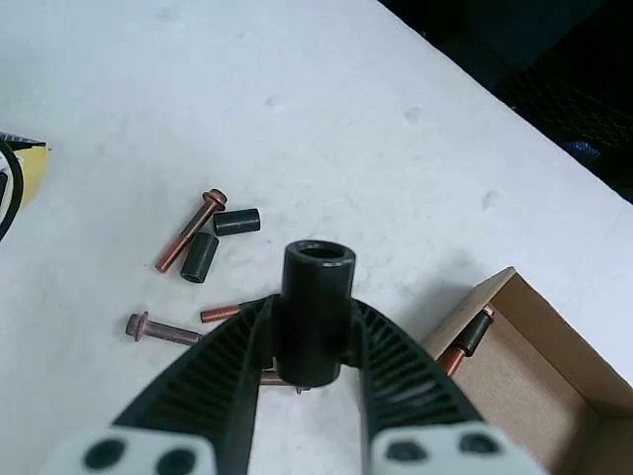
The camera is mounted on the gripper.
Which is nearer in depth, the spot at (117,161) or the black sleeve @ (318,282)? Reply in plain English.
I'd say the black sleeve @ (318,282).
Given the spot at (515,428) and the spot at (342,63), return the one farther from the camera. Reply in plain English.
I'd go with the spot at (342,63).
Quick one: depth of the spot at (168,107) (cm)? Reply in plain English.
38.4 centimeters from the camera.
How far from the camera would you say the spot at (494,423) is (cm)? Reply in plain English.
Roughly 33.5 centimeters from the viewpoint.
quick q: the spot at (277,355) under 7 centimeters from the cam? Yes or no?
No.
Compute the depth of the spot at (66,317) in camera coordinates. I need it in cm. Reply in plain English.
Maybe 29.8 centimeters.
